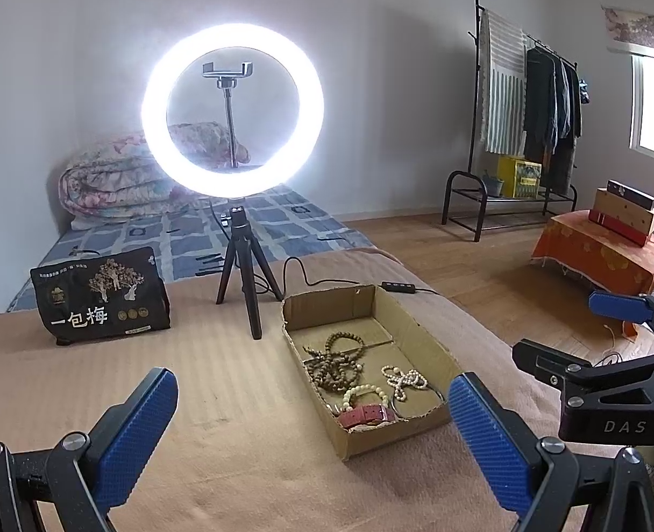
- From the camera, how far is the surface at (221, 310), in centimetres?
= 57.2
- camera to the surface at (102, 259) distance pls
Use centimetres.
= 42.8
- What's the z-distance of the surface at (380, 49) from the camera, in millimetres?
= 1698
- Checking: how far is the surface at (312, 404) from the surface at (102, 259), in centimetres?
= 37.9
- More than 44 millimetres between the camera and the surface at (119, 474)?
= Yes.
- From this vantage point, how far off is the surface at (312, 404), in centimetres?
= 39.0
